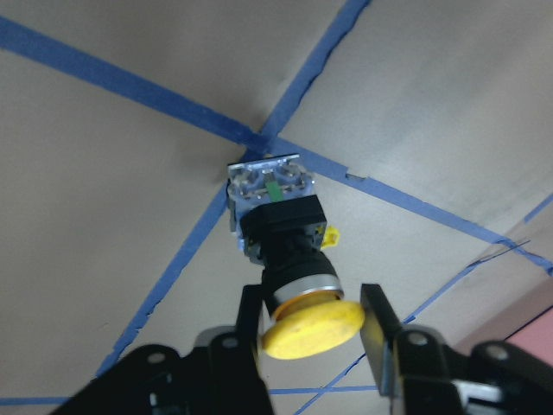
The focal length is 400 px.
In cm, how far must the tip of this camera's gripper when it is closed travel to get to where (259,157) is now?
7.5

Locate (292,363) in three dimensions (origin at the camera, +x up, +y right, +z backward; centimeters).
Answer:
(-14.2, 0.8, -36.4)

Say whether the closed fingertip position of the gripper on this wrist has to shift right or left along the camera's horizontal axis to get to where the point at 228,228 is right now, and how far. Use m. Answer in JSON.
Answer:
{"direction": "left", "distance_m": 0.042}

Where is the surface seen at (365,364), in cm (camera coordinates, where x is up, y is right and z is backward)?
(-16.6, 8.6, -42.3)

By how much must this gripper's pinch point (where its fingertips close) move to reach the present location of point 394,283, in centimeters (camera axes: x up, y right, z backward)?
(-2.3, 7.7, -16.4)

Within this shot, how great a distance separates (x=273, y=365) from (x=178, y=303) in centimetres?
14.1

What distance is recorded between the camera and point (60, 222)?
0.18m

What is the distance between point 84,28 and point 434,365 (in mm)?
148

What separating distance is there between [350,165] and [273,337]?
112 mm

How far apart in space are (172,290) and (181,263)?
0.078ft

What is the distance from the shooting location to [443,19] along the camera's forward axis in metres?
0.18

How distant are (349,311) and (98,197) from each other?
0.12m

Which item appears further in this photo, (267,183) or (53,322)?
(53,322)

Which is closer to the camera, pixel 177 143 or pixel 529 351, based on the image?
pixel 177 143

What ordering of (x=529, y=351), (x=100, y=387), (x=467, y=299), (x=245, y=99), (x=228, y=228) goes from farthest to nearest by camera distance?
(x=529, y=351), (x=467, y=299), (x=228, y=228), (x=245, y=99), (x=100, y=387)

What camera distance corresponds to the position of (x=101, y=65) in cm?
14.5

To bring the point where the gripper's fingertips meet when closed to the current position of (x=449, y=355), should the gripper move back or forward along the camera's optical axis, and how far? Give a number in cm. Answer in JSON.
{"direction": "back", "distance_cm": 4.8}

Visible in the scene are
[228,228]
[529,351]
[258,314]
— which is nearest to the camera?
[258,314]

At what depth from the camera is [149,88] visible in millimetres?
156

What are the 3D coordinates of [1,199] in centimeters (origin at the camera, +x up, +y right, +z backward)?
(0.3, -11.8, -16.8)

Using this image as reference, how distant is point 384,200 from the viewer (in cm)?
24.7

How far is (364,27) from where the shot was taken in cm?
16.7

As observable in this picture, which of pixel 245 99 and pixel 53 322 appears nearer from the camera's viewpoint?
pixel 245 99

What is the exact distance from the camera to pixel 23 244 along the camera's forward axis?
0.611ft

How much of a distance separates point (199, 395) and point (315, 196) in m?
0.09

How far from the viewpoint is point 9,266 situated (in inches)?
7.57

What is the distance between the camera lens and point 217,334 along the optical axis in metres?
0.11
